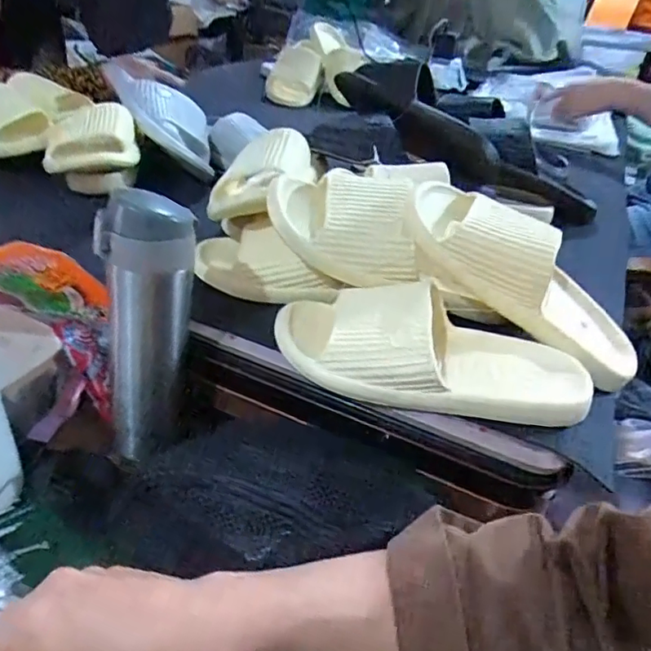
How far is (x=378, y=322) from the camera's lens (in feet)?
1.441

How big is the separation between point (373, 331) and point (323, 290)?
92 millimetres

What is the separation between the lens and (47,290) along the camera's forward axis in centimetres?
45.0

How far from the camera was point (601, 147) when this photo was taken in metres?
1.210

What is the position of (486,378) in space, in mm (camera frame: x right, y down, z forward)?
(128, 42, 441)

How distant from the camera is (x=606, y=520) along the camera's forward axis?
0.286 m

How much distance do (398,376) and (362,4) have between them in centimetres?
169.7

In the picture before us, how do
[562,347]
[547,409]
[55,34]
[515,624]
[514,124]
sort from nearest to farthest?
[515,624], [547,409], [562,347], [514,124], [55,34]

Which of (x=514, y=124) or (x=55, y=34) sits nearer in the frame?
(x=514, y=124)

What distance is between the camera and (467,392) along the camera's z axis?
0.421 m

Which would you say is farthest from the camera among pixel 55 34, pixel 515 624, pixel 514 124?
pixel 55 34

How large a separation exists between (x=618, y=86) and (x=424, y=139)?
1.988ft

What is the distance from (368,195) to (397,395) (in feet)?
0.611

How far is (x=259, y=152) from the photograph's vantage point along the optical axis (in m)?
0.781

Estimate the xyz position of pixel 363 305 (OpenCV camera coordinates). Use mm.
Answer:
(31, -16, 457)

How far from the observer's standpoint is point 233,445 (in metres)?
0.501

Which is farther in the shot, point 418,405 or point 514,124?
point 514,124

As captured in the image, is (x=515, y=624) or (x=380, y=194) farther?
(x=380, y=194)

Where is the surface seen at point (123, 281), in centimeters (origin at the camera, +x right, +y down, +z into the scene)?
(-15.2, -3.3, 41.8)

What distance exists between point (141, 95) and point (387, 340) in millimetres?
542

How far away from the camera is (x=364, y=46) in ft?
6.322

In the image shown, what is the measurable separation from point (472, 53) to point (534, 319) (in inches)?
67.52

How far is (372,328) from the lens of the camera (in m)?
0.437
